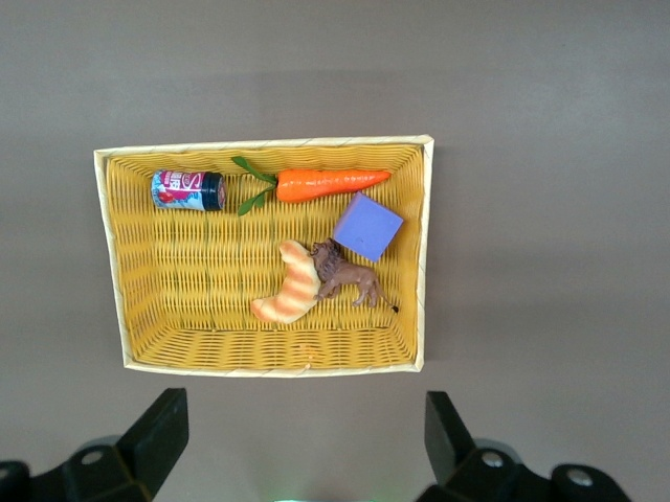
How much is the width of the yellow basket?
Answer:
38.1 cm
